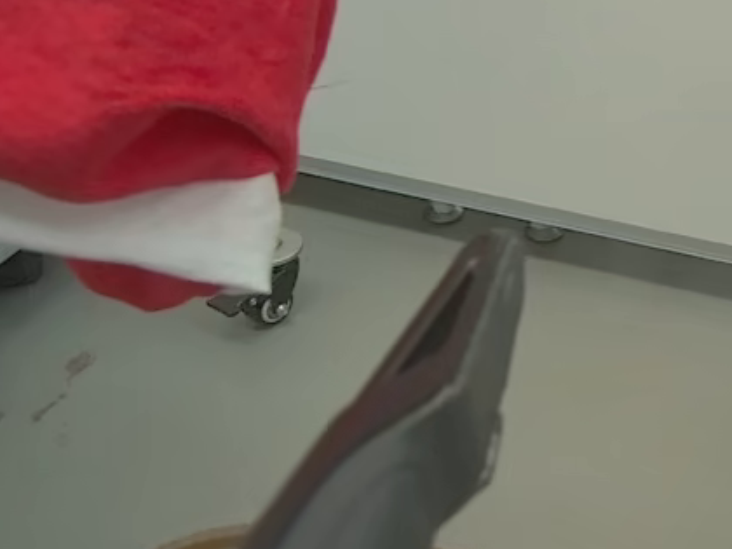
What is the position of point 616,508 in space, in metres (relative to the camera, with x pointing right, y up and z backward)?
(0.177, -0.173, -0.618)

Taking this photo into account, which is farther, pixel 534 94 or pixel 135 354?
pixel 135 354

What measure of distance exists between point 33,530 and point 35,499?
0.027m

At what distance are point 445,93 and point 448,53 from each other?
40 mm

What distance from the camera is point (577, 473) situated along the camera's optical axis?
0.648m

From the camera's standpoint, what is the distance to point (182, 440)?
0.736 meters

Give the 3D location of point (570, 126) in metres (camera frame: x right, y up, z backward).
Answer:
(0.168, 0.125, -0.713)

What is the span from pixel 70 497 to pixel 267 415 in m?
0.138

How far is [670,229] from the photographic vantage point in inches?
28.56

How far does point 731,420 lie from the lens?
0.656m

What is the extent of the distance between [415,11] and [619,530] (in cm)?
44.1

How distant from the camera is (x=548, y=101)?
709 millimetres

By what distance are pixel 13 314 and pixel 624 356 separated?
1.748ft

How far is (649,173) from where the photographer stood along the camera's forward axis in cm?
70.1

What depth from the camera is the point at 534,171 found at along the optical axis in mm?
759

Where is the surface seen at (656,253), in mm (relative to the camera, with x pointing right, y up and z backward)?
(282, 17, -825)

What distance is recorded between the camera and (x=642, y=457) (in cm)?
64.6

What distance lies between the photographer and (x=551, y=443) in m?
0.672

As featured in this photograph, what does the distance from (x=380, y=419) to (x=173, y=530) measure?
624 millimetres
